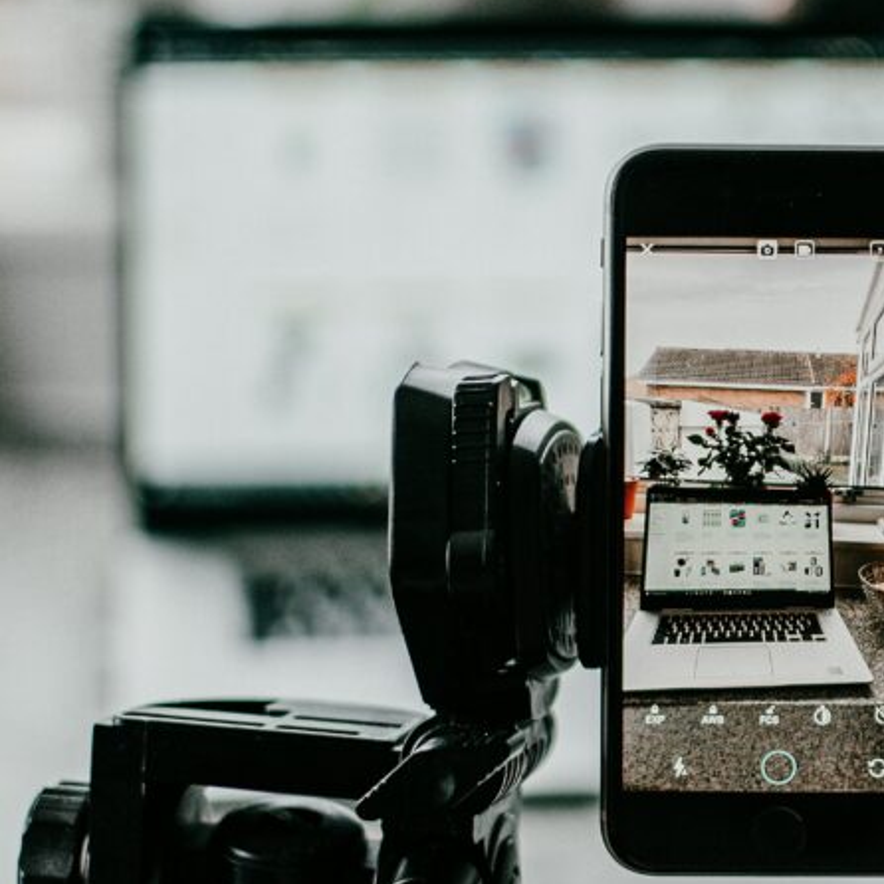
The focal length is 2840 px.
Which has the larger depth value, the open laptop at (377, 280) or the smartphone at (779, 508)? The open laptop is farther.
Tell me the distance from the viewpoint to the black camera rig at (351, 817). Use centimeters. 58.0 centimeters.
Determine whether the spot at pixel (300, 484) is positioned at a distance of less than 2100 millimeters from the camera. Yes.
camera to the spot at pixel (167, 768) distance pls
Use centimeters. About 56.2 centimeters from the camera.
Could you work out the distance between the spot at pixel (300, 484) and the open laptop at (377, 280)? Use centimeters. approx 8.9 centimeters
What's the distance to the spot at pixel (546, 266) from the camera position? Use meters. I'd say 1.162 meters.
